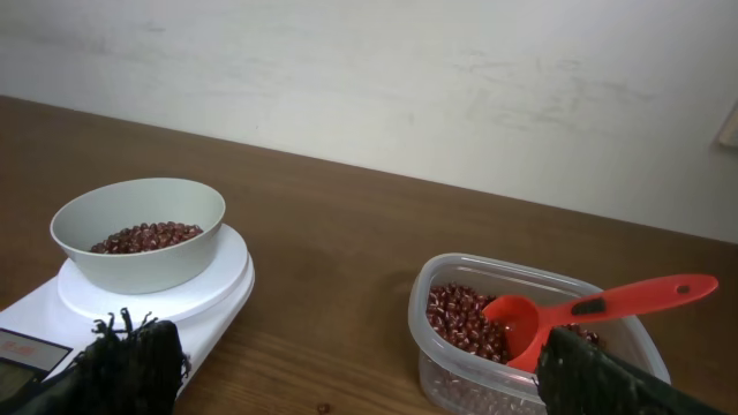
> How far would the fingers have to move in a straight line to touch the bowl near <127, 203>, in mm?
Around 326 mm to the bowl near <127, 203>.
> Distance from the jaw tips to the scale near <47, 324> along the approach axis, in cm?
Around 13.4 cm forward.
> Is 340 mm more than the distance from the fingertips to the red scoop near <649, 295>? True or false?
true
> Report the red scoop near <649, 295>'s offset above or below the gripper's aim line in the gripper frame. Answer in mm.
Move 52 mm down.
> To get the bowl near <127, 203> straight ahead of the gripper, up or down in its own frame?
It's down.
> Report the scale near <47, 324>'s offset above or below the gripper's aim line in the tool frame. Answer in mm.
The gripper should go 117 mm down.
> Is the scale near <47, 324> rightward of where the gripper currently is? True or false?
false
